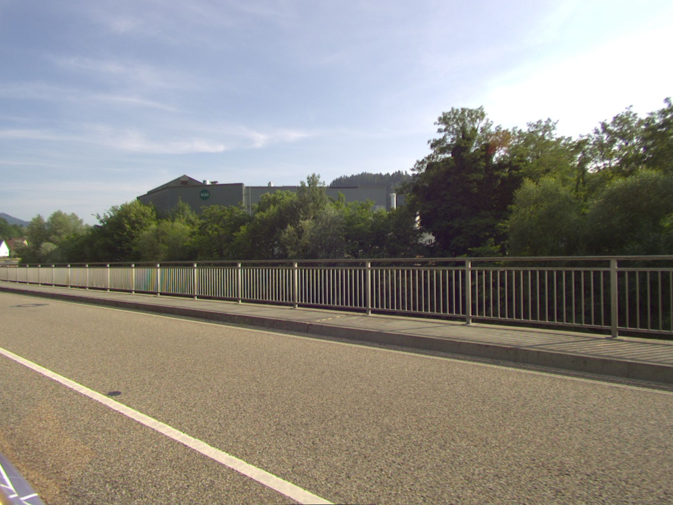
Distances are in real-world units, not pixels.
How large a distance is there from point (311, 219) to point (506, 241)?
18.8 m

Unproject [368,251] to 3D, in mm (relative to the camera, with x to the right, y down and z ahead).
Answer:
(2922, -84, 38083)

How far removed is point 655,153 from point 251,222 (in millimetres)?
41795

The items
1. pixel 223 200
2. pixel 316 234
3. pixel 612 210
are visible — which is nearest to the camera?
pixel 612 210

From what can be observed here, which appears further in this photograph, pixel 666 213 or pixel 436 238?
pixel 436 238

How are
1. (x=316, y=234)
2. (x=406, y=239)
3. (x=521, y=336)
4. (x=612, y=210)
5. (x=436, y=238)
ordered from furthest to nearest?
(x=436, y=238) > (x=316, y=234) > (x=406, y=239) > (x=521, y=336) > (x=612, y=210)

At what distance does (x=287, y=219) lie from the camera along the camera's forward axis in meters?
40.8

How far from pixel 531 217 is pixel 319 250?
17.7m

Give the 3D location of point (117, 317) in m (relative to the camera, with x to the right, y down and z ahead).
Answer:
(-5.78, 1.66, 10.98)

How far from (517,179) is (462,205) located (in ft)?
15.9

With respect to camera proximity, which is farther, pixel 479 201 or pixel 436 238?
pixel 436 238

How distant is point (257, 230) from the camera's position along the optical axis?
46993mm

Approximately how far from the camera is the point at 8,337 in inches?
322

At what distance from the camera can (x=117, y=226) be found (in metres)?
72.2

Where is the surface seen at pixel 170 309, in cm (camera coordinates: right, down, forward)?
(-461, 154, 1154)

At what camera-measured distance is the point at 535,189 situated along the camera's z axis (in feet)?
97.8

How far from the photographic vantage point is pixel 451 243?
37781 mm

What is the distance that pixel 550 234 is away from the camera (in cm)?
2831

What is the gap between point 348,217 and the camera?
42.7 metres

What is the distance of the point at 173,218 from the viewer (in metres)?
69.8

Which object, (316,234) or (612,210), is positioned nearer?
(612,210)

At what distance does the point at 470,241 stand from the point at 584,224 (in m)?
8.64

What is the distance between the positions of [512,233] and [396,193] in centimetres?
1339
